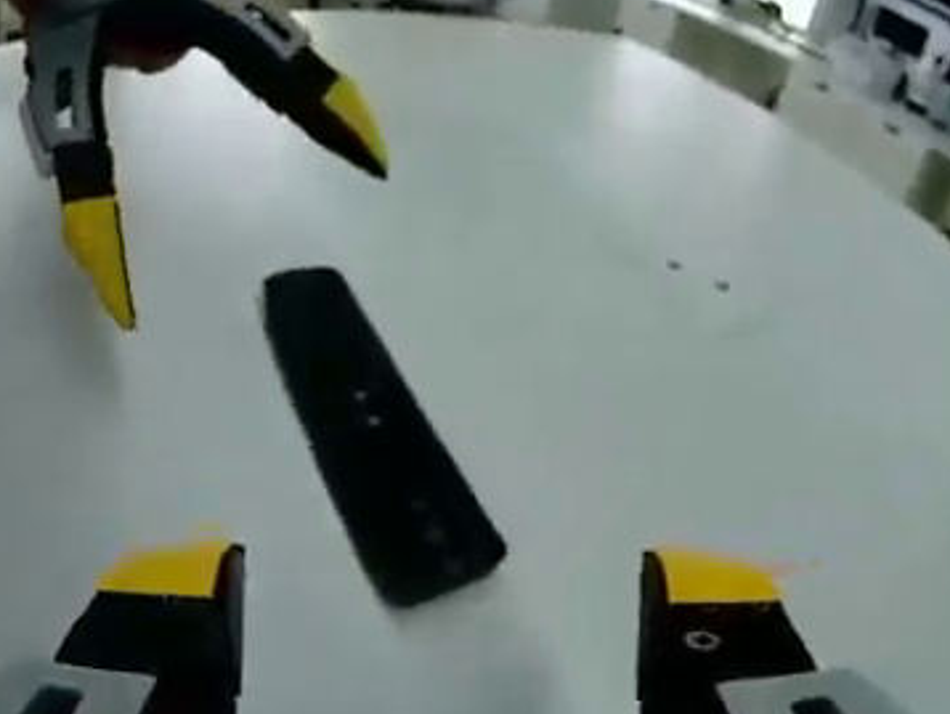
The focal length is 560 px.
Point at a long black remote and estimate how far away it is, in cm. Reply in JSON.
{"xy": [423, 537], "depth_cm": 15.4}
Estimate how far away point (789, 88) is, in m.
2.096
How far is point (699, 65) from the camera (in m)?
2.704
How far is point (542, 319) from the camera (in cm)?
26.3
